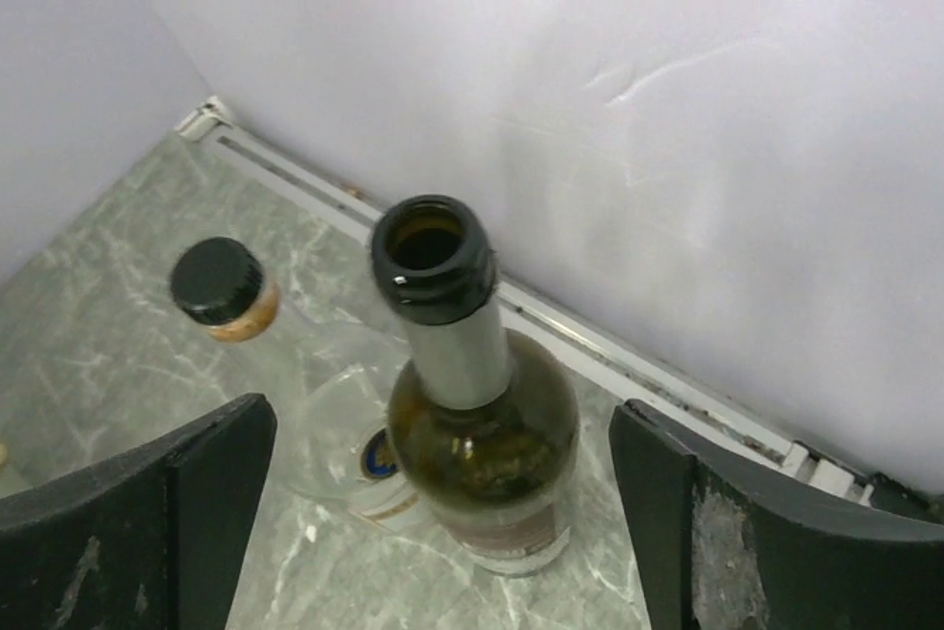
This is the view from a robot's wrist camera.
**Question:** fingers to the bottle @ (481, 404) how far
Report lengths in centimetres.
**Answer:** About 4.3 cm

